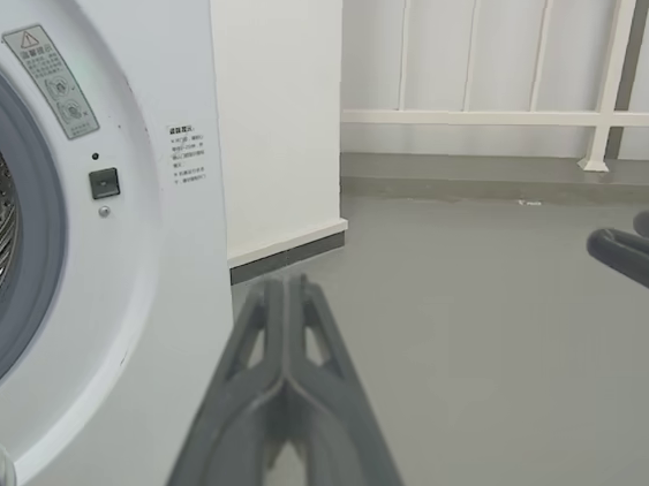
Can the camera see the white railing right now?
yep
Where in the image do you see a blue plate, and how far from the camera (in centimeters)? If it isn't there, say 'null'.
null
